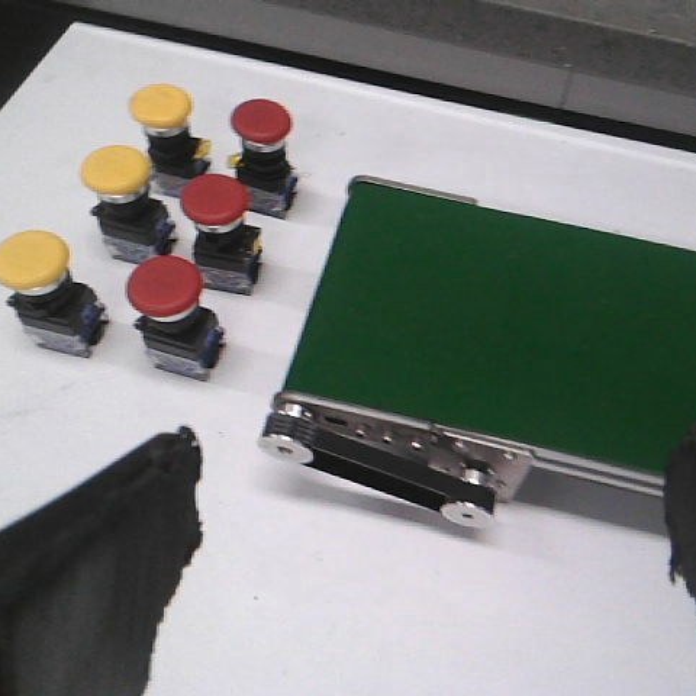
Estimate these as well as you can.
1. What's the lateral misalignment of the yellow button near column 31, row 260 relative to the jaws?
Left 20.8 centimeters
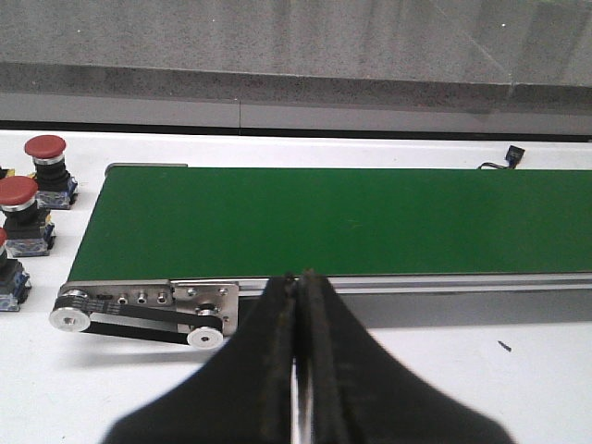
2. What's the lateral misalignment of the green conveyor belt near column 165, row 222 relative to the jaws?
Left 11.2 centimeters
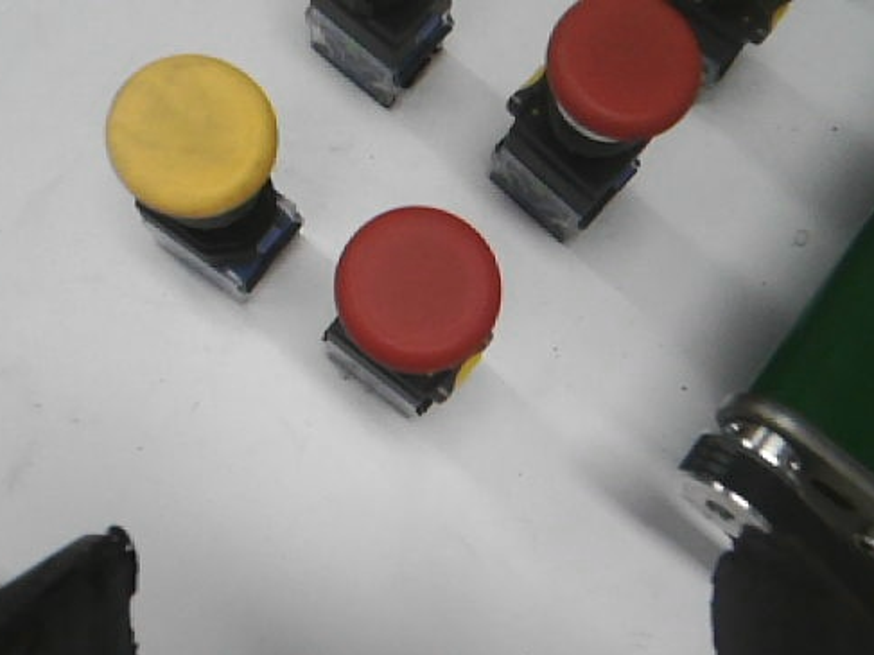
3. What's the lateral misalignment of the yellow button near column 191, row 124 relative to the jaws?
Left 5.3 centimeters
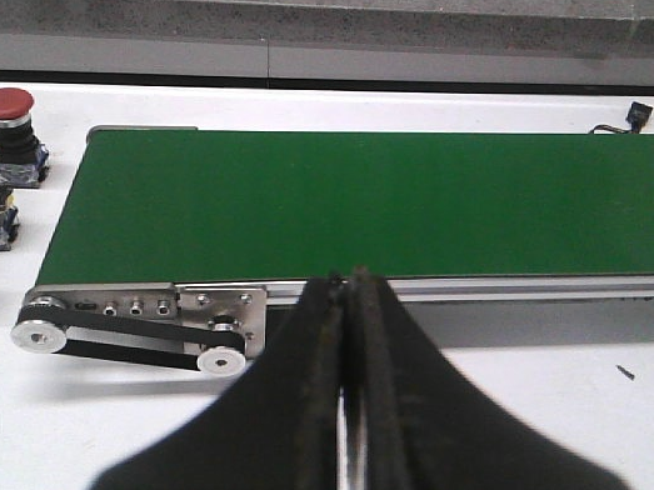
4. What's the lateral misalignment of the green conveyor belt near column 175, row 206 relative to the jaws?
Left 10.6 centimeters
